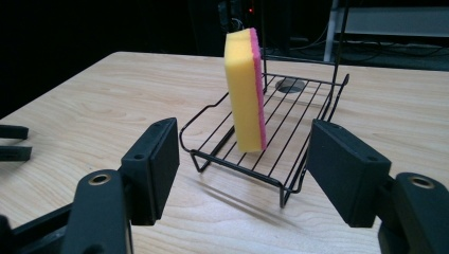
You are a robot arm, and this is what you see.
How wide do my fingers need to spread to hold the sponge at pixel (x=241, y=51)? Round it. Best guess: 0.03 metres.
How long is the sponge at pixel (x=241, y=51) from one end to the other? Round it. About 0.12 metres, I think.
